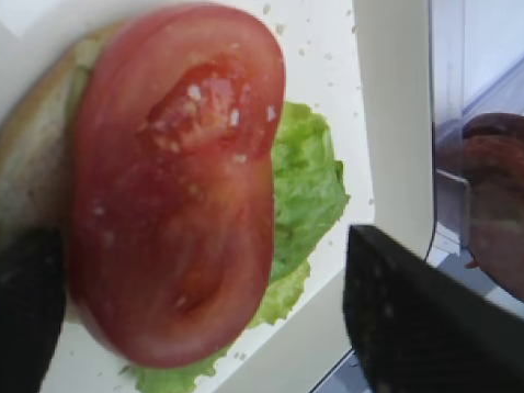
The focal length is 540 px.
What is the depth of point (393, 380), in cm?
9.7
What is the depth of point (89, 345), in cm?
16.7
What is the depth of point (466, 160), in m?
0.229
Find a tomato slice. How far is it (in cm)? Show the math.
Pixel: (180, 182)
Endpoints: (161, 367), (186, 4)
Apparent span = sqrt((186 - 161)^2 + (367 - 4)^2) = 364 px
True span: about 8.9 cm
Depth = focal length * true span / apparent span = 540 * 8.9 / 364 = 13.2 cm
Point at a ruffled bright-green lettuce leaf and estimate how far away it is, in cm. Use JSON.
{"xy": [305, 182], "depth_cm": 16.8}
